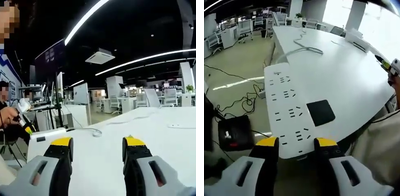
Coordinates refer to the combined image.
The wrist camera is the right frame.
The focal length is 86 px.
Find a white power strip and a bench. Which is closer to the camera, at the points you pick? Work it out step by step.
White power strip: pixel (286, 112), depth ≈ 14.9 cm
Bench: pixel (351, 81), depth ≈ 25.0 cm
Compare the depths: 14.9 < 25.0
Answer: white power strip
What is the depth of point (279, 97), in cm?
16.6
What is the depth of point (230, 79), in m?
1.15
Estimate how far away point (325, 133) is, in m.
0.14
